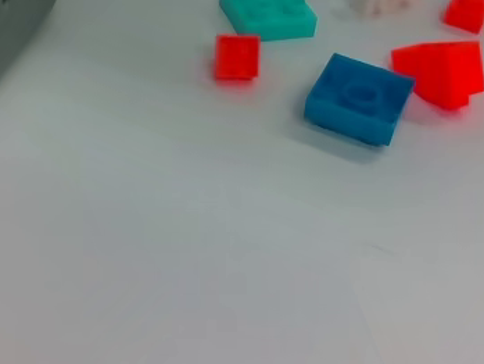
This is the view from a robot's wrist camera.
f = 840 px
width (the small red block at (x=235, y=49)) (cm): 1.6
